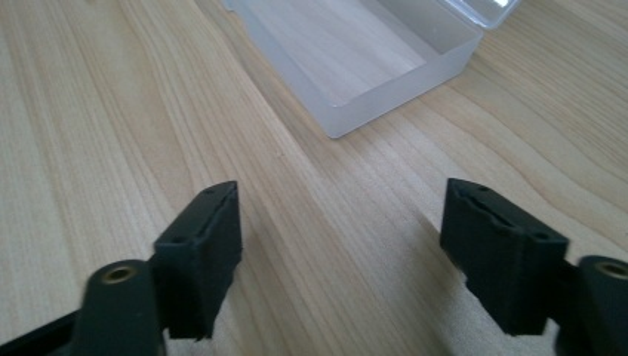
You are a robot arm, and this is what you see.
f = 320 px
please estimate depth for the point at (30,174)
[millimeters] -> 118 mm
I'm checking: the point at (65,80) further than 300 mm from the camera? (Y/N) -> N
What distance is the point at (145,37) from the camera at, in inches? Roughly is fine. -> 6 in
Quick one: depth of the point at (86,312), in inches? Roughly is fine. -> 2 in
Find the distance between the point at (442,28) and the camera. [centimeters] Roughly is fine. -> 15 cm
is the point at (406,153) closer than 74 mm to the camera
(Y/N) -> N
